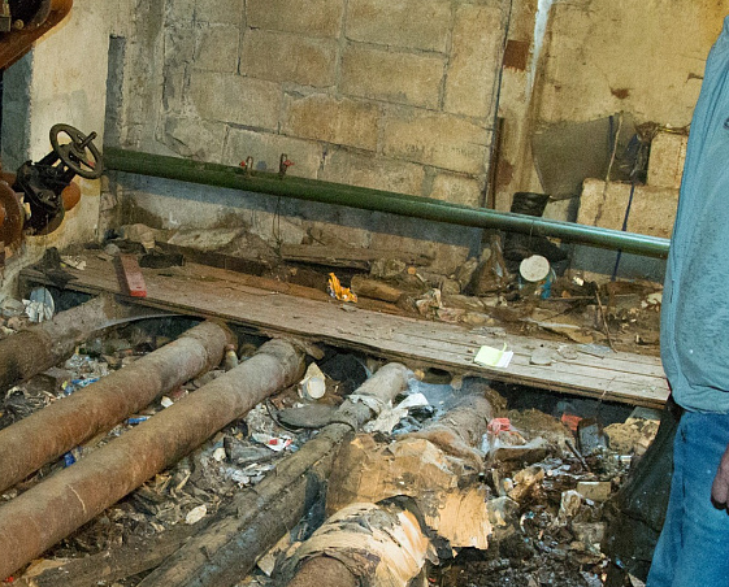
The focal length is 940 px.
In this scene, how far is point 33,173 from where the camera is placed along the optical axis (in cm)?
404

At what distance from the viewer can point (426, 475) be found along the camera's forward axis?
3.47m

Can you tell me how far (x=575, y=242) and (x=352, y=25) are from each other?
1.86 meters

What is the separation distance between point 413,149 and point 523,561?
283cm

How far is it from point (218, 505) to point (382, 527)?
86 cm

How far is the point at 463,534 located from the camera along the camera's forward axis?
354 centimetres

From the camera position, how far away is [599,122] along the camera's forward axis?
5.75 m

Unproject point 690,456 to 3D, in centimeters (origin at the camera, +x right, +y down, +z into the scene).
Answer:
(71, 35, 210)

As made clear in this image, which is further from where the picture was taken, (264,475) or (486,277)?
(486,277)

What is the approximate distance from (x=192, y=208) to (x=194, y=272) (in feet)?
2.34

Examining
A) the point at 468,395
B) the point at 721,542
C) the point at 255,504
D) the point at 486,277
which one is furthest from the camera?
the point at 486,277

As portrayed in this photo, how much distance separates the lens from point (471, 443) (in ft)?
13.2

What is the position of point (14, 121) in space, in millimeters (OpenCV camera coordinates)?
(-1940, -955, 5101)

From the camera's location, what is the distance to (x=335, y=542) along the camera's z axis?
3043mm

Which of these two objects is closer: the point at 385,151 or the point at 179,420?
the point at 179,420

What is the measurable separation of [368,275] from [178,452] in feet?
7.09

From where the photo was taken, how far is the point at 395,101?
565cm

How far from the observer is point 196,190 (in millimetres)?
6007

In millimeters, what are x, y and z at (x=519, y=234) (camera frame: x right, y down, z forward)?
(896, -346, 5476)

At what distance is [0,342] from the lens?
13.9 ft

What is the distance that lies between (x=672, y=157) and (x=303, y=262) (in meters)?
2.28

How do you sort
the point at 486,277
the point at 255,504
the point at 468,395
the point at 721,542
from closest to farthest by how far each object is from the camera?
the point at 721,542 < the point at 255,504 < the point at 468,395 < the point at 486,277

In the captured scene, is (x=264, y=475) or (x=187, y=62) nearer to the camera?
(x=264, y=475)
